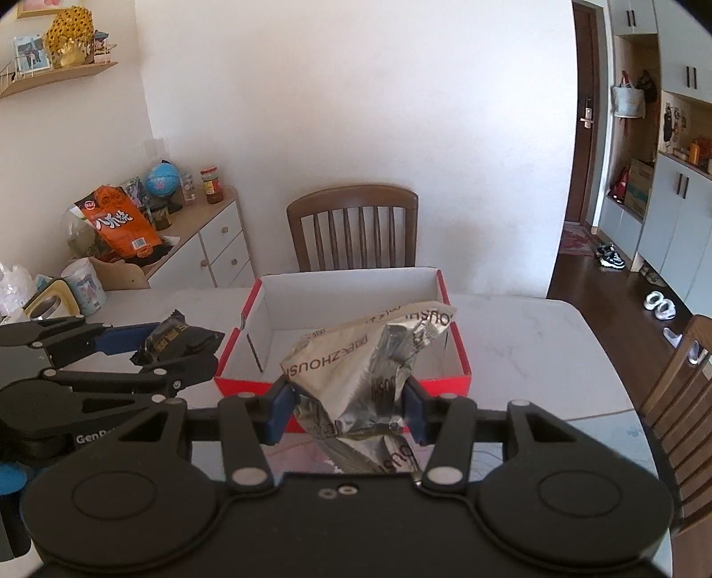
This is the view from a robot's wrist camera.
Compute the depth of the brown wooden chair at 354,227 in camera coordinates.
117.0 cm
Give the depth of the red-lidded jar at 210,178 relative to the camera.
107.4 cm
Work out how far the low cabinet at 214,240 is from the camera's viewpoint.
104.5 cm
Which one's nearer, the small blue globe at 161,178 or the orange snack bag at 123,222?
the orange snack bag
What's the camera's distance to the white marble-look table at 512,320?
51.9 cm
If you stretched a string from the orange snack bag at 123,222 straight to the brown wooden chair at 354,227, how long would it be?
77.2 cm
